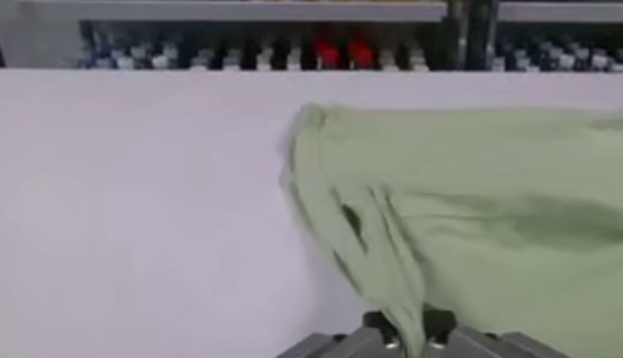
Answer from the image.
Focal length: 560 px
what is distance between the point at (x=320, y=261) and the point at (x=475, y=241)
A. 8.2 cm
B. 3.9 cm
A
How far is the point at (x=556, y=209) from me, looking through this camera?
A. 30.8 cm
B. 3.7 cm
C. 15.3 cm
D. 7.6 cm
A
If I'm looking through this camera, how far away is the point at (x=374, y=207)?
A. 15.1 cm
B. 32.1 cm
B
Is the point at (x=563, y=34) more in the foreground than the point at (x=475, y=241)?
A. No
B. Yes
A
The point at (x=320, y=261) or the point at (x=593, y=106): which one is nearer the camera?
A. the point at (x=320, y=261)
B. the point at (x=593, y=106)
A
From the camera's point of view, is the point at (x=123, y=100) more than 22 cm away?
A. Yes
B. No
A
